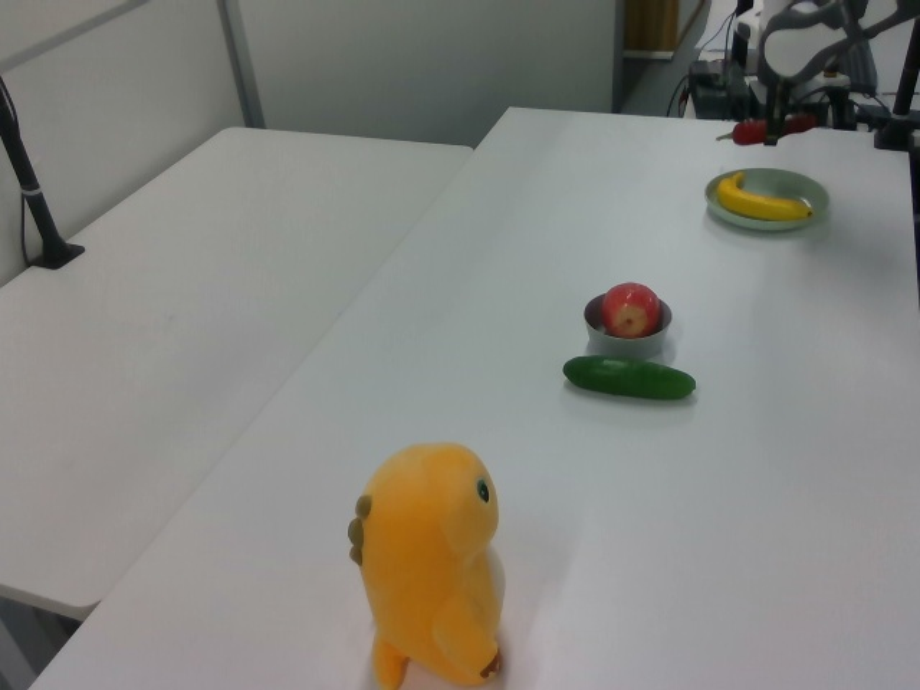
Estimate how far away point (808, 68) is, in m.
1.199
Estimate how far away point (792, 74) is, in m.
1.217
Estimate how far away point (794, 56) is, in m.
1.195
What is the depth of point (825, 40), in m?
1.152
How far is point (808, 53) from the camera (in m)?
1.181
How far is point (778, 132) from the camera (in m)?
1.453
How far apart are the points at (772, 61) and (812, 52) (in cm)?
6.2
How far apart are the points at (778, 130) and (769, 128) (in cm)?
2.1
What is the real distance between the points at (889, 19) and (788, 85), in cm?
31.5
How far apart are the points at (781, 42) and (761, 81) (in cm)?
21.5
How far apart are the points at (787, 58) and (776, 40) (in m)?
0.028
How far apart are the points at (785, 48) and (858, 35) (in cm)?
10.4
